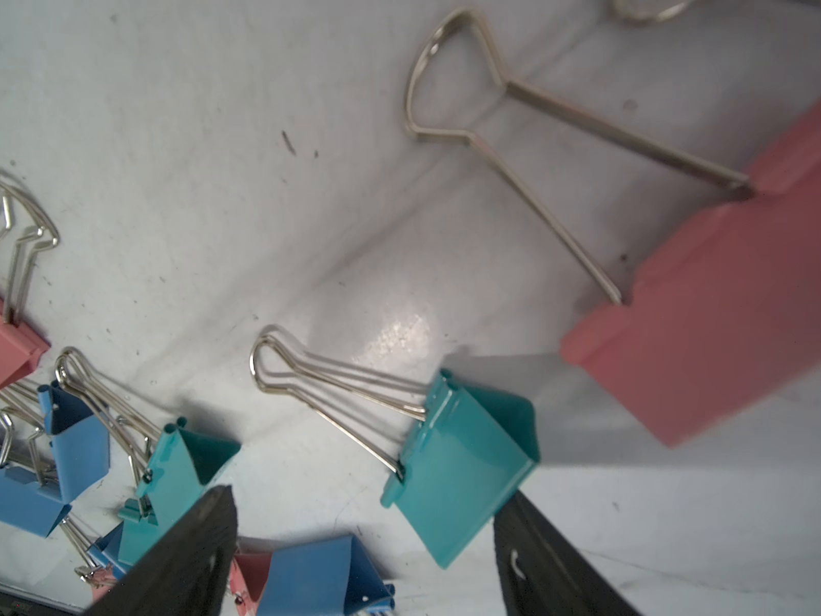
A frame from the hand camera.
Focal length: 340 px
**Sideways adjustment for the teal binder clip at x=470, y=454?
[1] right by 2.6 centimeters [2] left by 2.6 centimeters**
[1] right by 2.6 centimeters

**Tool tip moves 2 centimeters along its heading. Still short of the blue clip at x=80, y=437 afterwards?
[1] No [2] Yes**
[2] Yes

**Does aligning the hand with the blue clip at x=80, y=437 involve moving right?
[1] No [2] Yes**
[1] No

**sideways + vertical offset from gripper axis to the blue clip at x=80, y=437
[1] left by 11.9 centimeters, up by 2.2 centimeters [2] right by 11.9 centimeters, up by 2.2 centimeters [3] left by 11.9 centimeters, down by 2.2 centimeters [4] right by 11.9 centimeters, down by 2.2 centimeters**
[3] left by 11.9 centimeters, down by 2.2 centimeters

